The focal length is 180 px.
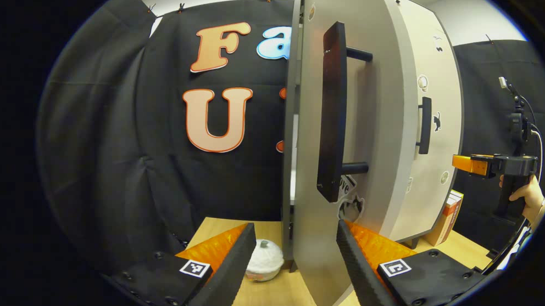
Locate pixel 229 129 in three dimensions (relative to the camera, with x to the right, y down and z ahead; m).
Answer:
(-0.199, -0.118, 0.780)

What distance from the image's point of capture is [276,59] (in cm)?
73.0

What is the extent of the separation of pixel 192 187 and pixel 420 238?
1.124 metres

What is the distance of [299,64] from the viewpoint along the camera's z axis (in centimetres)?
32.9

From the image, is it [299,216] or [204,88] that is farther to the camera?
[204,88]

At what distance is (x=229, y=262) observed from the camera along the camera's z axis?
0.288 feet

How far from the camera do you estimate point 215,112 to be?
2.497 feet

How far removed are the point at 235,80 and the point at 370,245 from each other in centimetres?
82.2

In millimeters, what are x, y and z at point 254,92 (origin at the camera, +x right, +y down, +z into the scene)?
(-89, -307, 751)

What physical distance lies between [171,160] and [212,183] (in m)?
0.256

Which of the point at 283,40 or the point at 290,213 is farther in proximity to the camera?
the point at 283,40

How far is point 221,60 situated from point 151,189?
32.35 inches

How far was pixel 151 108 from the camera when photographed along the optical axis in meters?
0.705

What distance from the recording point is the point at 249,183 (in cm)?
84.9

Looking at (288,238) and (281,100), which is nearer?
(288,238)

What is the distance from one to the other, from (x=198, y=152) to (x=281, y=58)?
0.650 meters

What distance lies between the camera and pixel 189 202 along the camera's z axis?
86.2 centimetres

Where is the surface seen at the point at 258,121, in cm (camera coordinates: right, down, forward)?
(-6.5, -16.1, 78.0)

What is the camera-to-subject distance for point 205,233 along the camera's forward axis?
730 mm

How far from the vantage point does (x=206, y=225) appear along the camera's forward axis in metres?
0.800

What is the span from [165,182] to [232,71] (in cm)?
71.0
